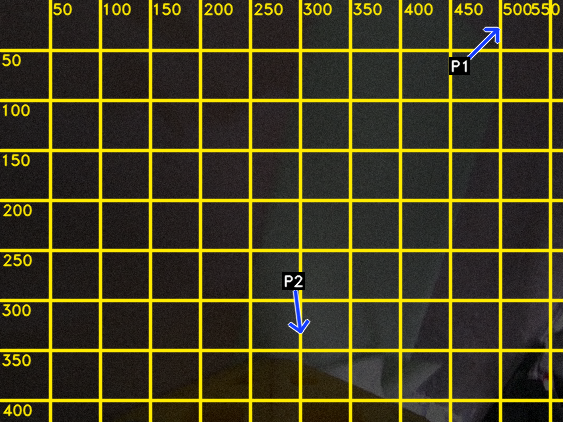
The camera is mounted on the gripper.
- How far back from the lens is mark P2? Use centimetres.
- Close to 10 centimeters.
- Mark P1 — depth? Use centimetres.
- 13 centimeters, roughly.
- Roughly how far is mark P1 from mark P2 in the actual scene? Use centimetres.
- approx 11 centimeters
